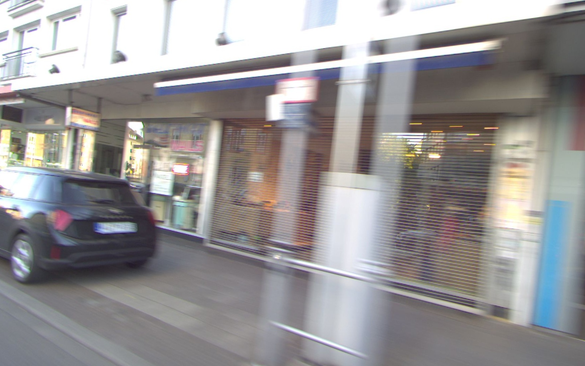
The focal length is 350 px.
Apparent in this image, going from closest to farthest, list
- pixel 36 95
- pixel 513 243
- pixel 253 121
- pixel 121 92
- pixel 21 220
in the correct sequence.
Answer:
pixel 21 220 < pixel 513 243 < pixel 253 121 < pixel 121 92 < pixel 36 95

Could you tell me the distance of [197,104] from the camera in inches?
310

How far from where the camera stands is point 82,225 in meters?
4.56

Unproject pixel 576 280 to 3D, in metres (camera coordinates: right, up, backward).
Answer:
(3.78, -1.25, -4.48)

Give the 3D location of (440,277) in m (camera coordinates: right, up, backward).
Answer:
(2.52, -1.55, -5.80)

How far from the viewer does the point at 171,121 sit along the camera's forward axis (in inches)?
377

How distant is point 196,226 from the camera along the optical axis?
10.3m

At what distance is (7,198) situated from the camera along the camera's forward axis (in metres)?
5.09

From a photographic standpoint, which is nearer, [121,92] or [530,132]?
[530,132]

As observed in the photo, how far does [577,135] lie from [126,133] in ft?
42.7

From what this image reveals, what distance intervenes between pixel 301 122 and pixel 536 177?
389cm

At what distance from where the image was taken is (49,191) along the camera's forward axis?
4.71 metres

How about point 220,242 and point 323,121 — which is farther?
point 220,242

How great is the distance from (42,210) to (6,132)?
564 inches

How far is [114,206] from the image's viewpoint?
16.2ft

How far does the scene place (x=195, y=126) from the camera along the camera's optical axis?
29.3 ft

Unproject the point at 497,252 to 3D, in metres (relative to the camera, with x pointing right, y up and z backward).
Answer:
(3.04, -0.99, -5.06)

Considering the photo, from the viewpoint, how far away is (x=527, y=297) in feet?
15.5

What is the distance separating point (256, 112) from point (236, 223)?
2.83 m

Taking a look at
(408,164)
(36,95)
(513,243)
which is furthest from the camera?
(36,95)

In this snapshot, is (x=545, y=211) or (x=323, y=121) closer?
(x=545, y=211)

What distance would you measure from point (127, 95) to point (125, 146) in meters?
4.42

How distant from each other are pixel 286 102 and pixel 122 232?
3309 mm
